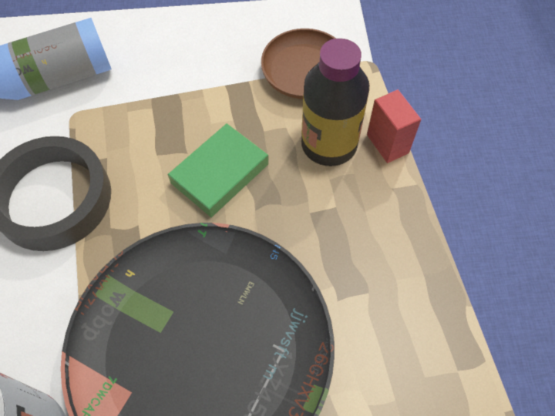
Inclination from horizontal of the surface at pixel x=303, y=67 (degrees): 0
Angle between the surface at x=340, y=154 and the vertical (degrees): 1
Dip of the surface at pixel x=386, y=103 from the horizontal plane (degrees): 0
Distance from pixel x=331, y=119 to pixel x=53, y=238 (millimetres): 236
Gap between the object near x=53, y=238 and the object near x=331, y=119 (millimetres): 171
